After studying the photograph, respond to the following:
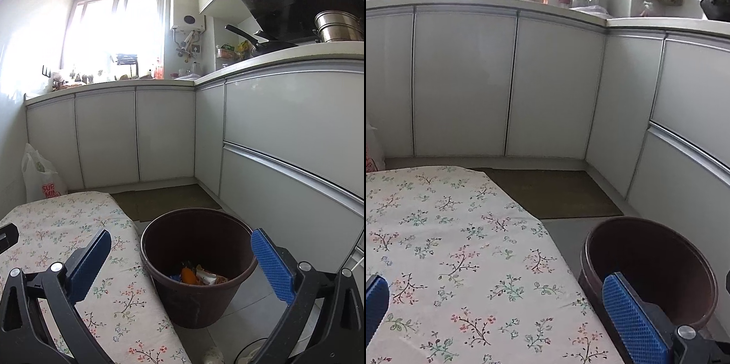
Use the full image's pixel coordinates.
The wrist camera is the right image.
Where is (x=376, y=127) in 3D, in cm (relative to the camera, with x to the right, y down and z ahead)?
(-69.8, -24.6, 92.4)

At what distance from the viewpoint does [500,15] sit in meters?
0.897

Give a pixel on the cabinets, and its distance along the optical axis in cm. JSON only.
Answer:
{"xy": [462, 79], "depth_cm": 97.2}

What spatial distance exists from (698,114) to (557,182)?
2.391ft

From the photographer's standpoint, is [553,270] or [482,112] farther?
[482,112]

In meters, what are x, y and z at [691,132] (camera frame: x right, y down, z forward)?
(0.431, -0.150, 0.696)

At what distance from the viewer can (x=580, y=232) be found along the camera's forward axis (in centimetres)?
93.5

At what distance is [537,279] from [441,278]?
0.138m

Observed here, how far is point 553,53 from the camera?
3.415 feet

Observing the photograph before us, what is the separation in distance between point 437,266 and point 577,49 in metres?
1.049

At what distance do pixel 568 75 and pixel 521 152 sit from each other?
0.420 m

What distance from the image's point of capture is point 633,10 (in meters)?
1.251

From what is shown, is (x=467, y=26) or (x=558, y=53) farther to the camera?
(x=558, y=53)

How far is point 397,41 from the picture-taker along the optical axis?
803 mm

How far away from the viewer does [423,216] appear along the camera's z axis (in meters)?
0.438

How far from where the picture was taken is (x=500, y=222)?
1.544ft

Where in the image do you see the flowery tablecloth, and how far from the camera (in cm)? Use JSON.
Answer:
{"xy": [424, 247], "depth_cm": 37.5}

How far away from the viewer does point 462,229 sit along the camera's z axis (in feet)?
1.402

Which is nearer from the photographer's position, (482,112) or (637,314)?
(637,314)
